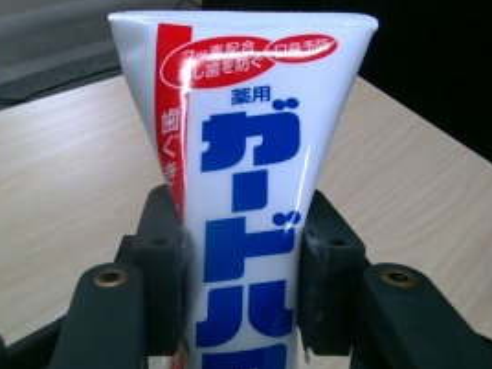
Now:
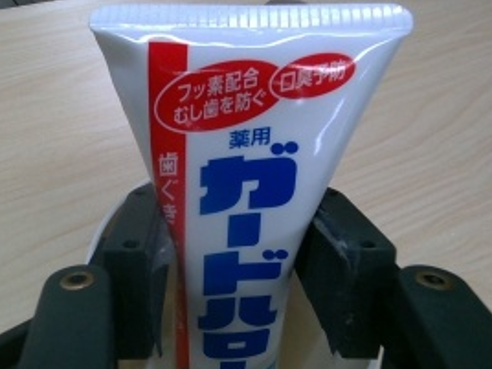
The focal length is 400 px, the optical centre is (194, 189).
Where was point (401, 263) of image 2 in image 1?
hidden
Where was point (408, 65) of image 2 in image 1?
hidden
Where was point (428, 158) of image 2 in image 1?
hidden
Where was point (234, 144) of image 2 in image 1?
moved
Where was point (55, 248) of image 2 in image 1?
out of view
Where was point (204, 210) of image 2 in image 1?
moved
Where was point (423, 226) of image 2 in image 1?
hidden
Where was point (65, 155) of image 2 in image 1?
out of view
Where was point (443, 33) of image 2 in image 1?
hidden
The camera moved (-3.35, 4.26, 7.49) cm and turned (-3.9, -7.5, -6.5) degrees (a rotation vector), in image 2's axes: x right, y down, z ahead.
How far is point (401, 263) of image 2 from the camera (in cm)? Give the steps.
Match in image 1: hidden, so can't triangulate
Estimated depth ≈ 21.6 cm
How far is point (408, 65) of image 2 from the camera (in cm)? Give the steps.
Match in image 1: hidden, so can't triangulate
Estimated depth ≈ 32.9 cm
